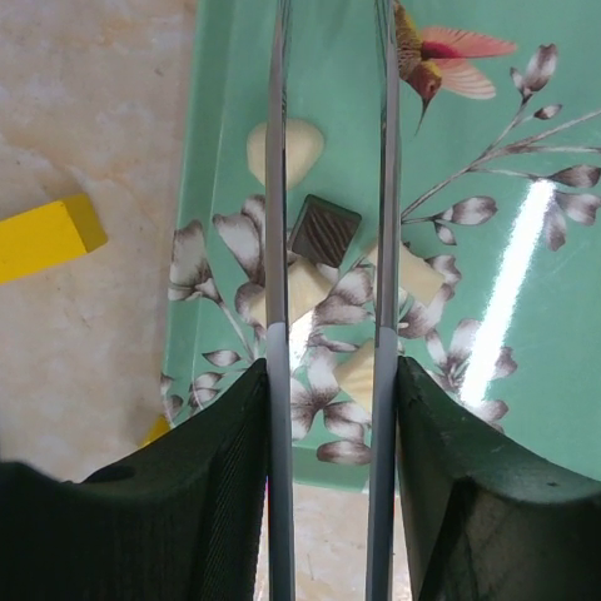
Say someone nudges the yellow block located at (50, 234) straight toward the middle of the picture. Would it slide right or left?
Answer: right
Which way should the yellow block located at (50, 234) slide to reach the farther side edge of the photo, right or left?
Answer: right
